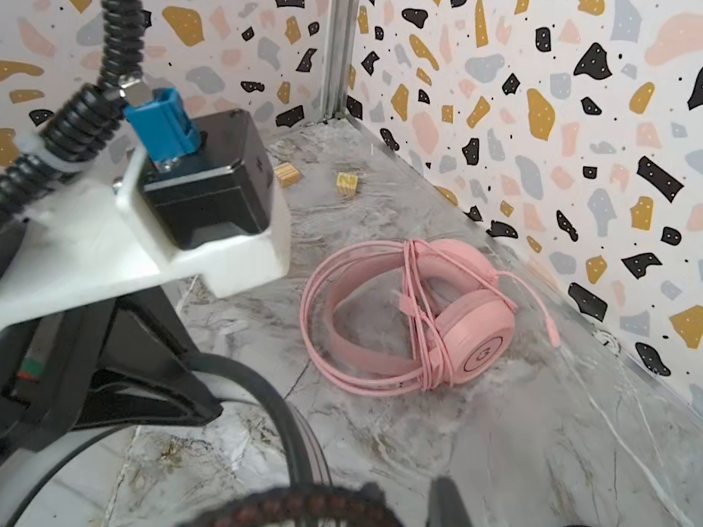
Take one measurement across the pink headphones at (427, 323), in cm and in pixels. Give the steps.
True size ≈ 15.5 cm
Edges: (413, 240), (439, 386)
Size in pixels = √((439 - 413)² + (386 - 240)²) = 148 px
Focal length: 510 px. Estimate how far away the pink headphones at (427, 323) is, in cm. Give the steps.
Distance = focal length · true size / size in pixels = 510 · 15.5 / 148 = 53.4 cm
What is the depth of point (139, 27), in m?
0.135
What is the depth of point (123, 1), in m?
0.130
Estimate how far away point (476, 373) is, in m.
0.560
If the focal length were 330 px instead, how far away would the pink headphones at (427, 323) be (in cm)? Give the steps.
Distance = focal length · true size / size in pixels = 330 · 15.5 / 148 = 34.6 cm
